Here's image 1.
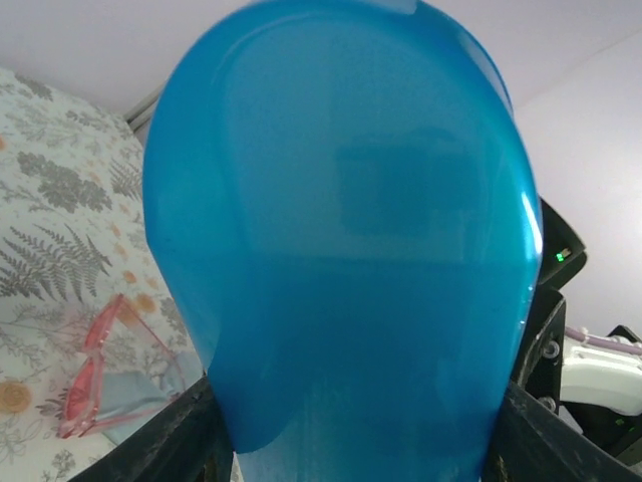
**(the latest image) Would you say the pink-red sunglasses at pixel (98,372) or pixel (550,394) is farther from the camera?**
the pink-red sunglasses at pixel (98,372)

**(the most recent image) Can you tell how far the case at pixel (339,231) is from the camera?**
Around 0.072 meters.

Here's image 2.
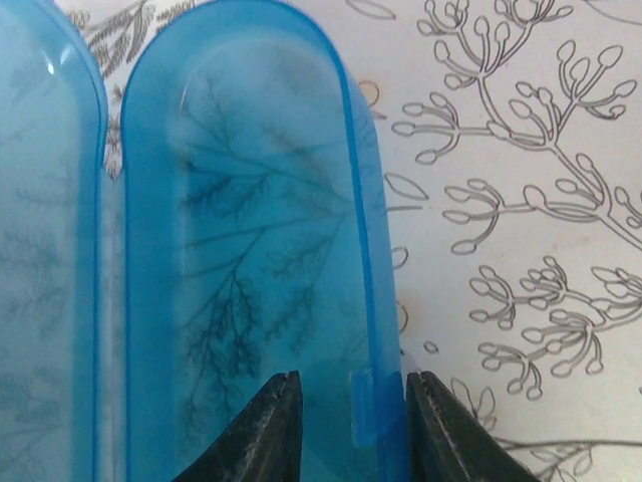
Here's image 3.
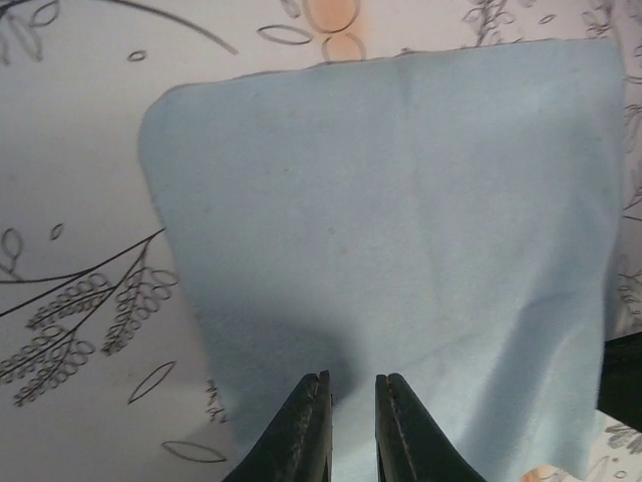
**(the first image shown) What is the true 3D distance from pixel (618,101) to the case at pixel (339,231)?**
Estimated: 0.846 meters.

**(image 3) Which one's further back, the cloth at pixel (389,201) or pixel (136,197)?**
The farther one is the cloth at pixel (389,201).

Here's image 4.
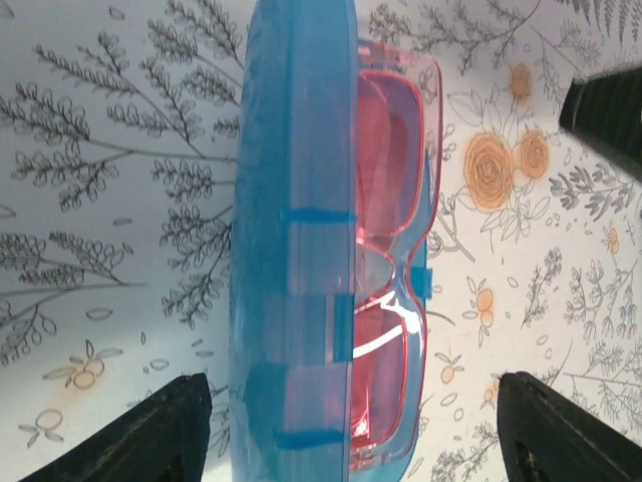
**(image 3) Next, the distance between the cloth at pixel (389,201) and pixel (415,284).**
Roughly 0.023 meters.

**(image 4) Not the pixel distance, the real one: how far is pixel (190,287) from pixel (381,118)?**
Roughly 0.081 meters in a straight line.

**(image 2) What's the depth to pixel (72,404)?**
Maybe 0.116 meters.

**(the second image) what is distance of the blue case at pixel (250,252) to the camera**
It's about 0.110 meters away.

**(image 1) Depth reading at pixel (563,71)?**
It's about 0.725 meters away.

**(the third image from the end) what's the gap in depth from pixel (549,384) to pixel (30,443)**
It's 0.025 meters farther away.

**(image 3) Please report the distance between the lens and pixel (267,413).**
0.098 meters, roughly.

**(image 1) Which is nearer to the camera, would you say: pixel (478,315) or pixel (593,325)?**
Pixel (478,315) is nearer the lens.

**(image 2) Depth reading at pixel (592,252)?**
Estimated at 0.093 meters.

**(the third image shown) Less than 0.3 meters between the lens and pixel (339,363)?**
yes

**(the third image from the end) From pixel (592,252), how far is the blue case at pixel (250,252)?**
About 0.080 meters.

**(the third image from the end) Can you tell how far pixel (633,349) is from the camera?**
Close to 0.089 meters.

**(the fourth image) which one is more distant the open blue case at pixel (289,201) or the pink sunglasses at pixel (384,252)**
The pink sunglasses, it's more distant.

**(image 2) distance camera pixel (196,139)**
Pixel (196,139) sits about 0.117 meters away.

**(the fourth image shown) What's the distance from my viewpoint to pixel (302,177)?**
0.082 meters.

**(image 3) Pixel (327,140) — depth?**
The depth is 0.095 meters.

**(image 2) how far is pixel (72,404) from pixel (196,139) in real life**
About 0.076 meters, straight-line.

